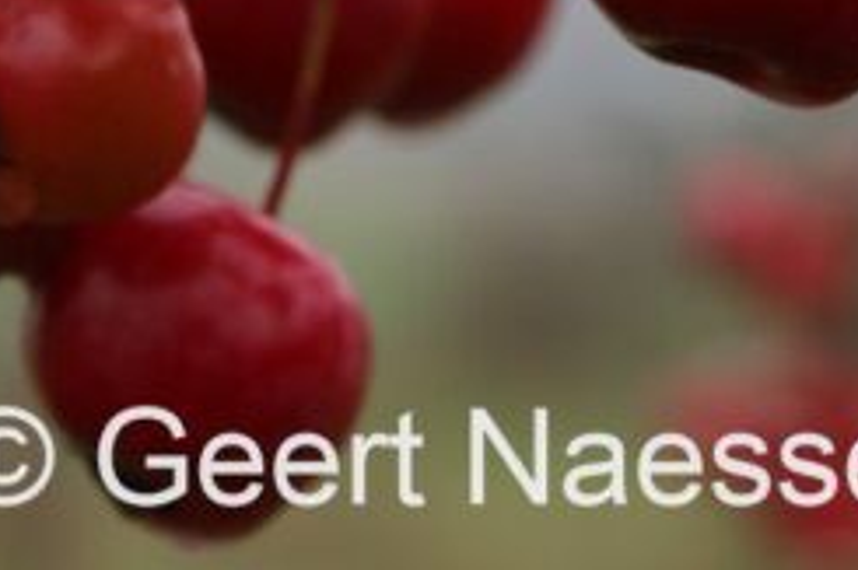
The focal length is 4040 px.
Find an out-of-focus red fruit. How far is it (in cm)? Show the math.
Pixel: (197, 344)
Opposite edges: (33, 302), (365, 386)
Apparent span = sqrt((365 - 33)**2 + (386 - 302)**2) = 342 px
Real span ~ 2.0 cm
Distance from the camera = focal length * real span / apparent span = 4040 * 2.0 / 342 = 23.6 cm
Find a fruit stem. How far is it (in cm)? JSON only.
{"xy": [316, 43], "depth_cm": 24.8}
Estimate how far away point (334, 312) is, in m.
0.235
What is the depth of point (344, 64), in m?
0.259
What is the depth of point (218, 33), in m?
0.257
